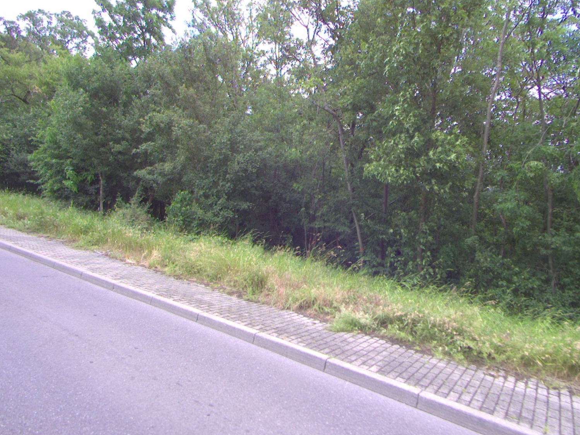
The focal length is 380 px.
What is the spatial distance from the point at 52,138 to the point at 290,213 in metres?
12.1

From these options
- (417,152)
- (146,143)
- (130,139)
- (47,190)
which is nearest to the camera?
(417,152)

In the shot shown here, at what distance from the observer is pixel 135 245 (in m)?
8.89

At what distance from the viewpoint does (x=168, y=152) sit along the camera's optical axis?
17.6 m

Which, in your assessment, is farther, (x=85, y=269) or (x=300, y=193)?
(x=300, y=193)

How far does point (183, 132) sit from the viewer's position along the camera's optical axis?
13753 millimetres

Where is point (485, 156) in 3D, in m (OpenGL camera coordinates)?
(5.90, 1.76, -11.10)

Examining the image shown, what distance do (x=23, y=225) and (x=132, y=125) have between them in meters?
7.20

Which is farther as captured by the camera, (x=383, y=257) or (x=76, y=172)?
(x=76, y=172)

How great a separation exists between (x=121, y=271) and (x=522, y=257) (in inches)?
445

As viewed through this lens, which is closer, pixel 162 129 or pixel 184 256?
pixel 184 256

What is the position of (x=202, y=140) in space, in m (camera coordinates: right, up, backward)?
(-3.26, 2.77, -14.77)

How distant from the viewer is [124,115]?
19.4 m

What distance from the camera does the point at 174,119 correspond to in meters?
14.6

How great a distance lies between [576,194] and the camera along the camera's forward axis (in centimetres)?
845

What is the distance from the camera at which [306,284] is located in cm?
656

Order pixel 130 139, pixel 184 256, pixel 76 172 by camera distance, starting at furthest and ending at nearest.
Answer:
pixel 76 172 → pixel 130 139 → pixel 184 256

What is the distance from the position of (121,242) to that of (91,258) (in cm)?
90

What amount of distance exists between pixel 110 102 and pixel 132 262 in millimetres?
12917

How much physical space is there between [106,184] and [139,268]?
13.3m

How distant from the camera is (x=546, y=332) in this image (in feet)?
18.7

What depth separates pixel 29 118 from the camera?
2417 cm

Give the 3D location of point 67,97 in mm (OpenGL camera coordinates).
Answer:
(-9671, 5049, -17769)
